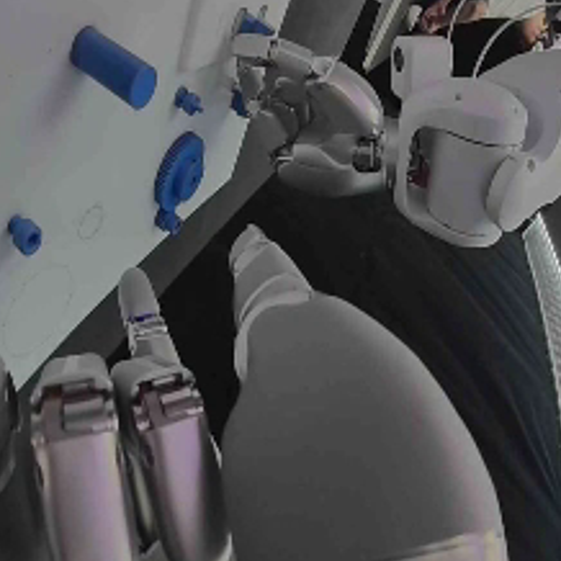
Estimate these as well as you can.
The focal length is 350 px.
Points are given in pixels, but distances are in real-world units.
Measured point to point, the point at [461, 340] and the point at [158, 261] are 53 inches apart.
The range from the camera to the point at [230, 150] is 16 inches.
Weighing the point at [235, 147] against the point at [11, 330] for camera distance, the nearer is the point at [11, 330].
